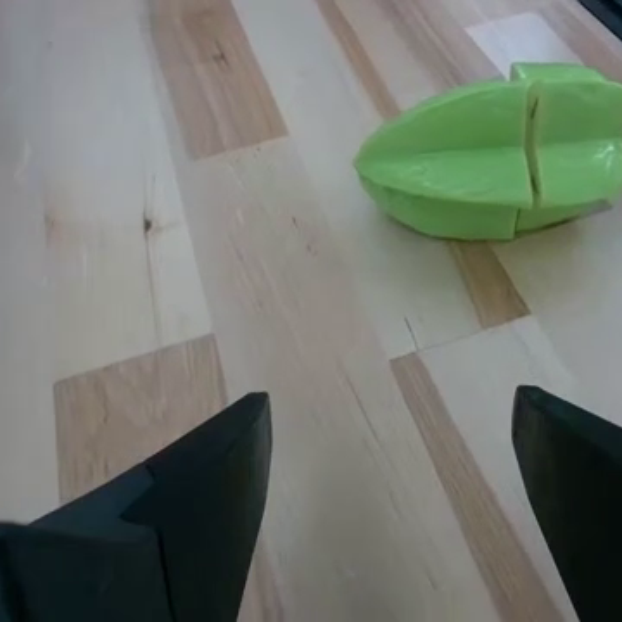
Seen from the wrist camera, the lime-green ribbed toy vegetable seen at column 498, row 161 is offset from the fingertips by 3 cm to the right.
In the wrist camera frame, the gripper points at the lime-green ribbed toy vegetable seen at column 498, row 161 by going up.
